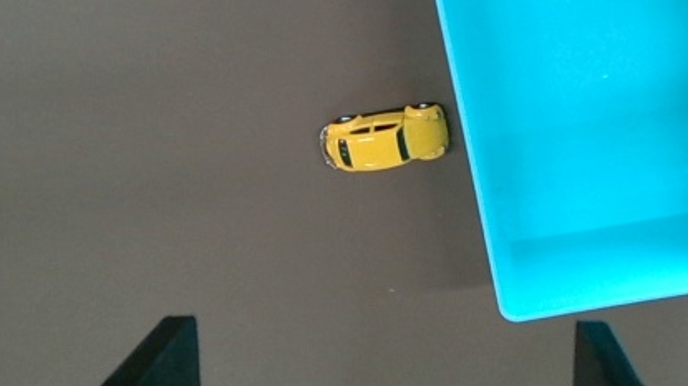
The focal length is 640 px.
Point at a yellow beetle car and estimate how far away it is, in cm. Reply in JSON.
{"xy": [370, 141], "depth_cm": 52.7}
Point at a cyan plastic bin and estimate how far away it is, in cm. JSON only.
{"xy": [624, 12], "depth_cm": 52.5}
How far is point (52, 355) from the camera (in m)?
0.653
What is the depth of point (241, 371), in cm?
65.6
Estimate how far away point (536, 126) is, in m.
0.560
